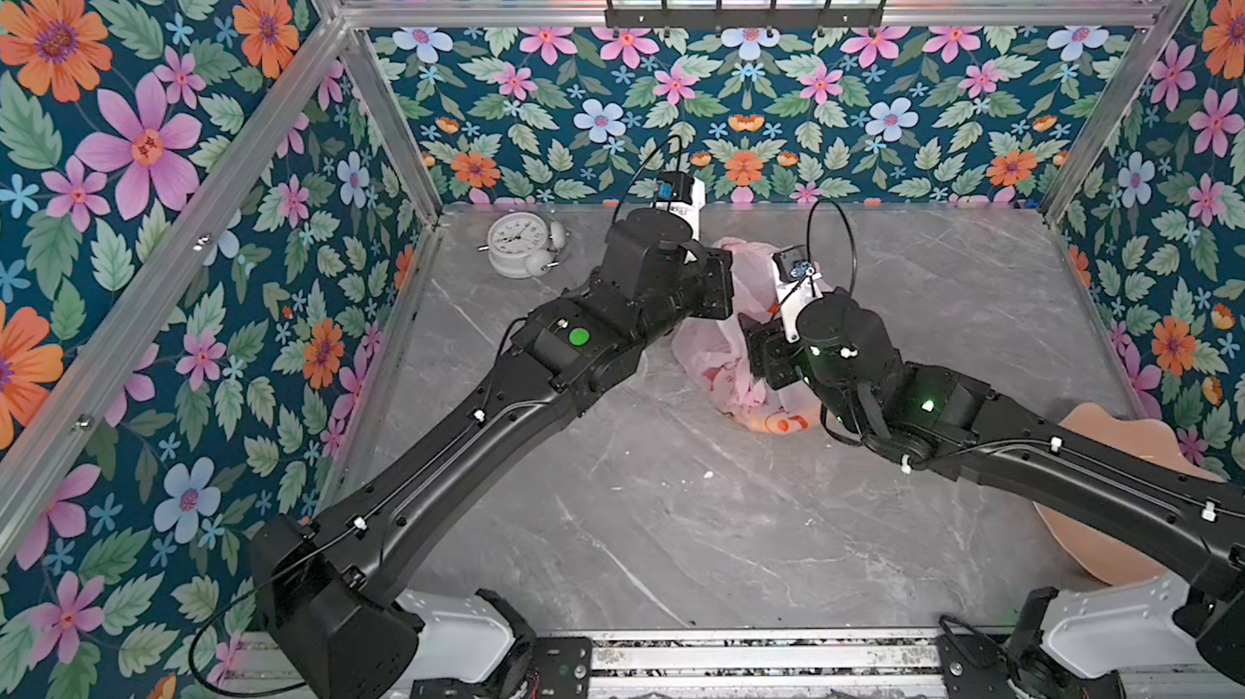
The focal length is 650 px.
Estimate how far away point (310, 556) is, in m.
0.40
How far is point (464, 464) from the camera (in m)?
0.45
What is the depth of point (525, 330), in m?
0.51
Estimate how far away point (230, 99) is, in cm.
76.8
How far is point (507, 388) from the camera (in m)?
0.48
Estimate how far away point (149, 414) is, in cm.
66.5
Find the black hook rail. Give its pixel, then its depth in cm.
(718, 19), 93.9 cm
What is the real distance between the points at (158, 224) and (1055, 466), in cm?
86.7
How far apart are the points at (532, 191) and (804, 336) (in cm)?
84.1
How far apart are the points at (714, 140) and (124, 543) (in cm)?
92.2
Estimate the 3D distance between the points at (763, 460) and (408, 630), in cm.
55.5
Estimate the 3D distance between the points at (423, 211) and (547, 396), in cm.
90.2
